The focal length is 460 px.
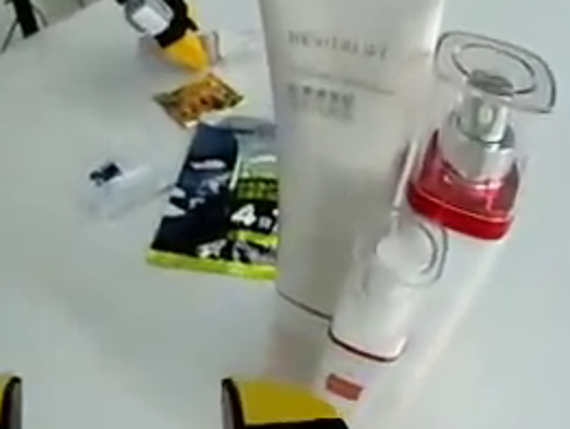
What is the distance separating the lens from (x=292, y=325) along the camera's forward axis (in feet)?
0.825

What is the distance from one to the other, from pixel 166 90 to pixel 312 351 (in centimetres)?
29.0

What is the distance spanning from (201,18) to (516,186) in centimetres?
50.2

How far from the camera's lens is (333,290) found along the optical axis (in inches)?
8.03

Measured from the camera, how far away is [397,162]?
15.2 centimetres

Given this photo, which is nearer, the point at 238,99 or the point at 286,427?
the point at 286,427

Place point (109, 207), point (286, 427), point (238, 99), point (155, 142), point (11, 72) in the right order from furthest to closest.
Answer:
point (11, 72) > point (238, 99) > point (155, 142) > point (109, 207) > point (286, 427)

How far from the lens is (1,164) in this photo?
1.112ft

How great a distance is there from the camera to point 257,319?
0.253m

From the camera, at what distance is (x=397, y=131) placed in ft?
0.477

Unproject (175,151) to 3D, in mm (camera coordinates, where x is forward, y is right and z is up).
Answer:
(352, -86, 50)

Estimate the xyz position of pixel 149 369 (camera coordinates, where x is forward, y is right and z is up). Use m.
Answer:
(0.227, -0.067, -0.083)

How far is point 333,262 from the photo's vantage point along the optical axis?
19.2 cm

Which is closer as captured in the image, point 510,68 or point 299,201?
point 510,68

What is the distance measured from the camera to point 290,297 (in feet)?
0.725

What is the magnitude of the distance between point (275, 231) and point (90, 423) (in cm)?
15.8

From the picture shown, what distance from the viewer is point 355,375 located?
16.3cm

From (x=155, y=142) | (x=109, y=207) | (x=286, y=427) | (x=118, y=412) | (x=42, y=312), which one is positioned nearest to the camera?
(x=286, y=427)

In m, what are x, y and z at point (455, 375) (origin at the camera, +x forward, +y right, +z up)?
(0.231, 0.099, -0.086)

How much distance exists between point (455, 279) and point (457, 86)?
0.218 ft

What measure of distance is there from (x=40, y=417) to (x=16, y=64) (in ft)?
1.485

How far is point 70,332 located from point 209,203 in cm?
12.6

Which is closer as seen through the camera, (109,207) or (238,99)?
(109,207)
